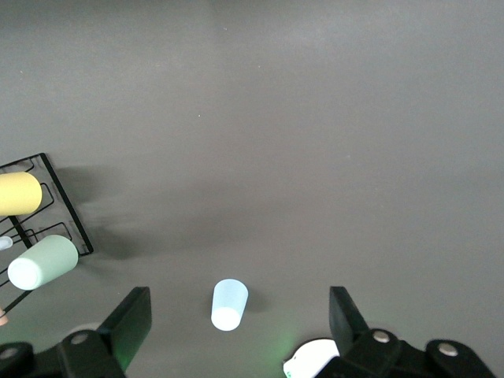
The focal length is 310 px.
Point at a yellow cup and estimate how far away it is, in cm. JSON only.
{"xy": [20, 188], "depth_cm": 50.5}
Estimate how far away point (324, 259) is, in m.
0.64
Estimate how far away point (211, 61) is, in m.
0.52
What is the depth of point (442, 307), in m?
0.67
